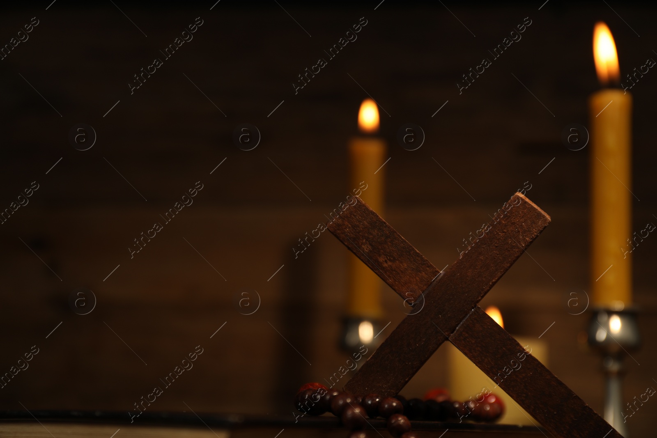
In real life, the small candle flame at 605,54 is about 3.4 cm long.
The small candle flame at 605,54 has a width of 1.3 cm.
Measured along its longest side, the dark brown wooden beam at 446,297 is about 11.3 cm.
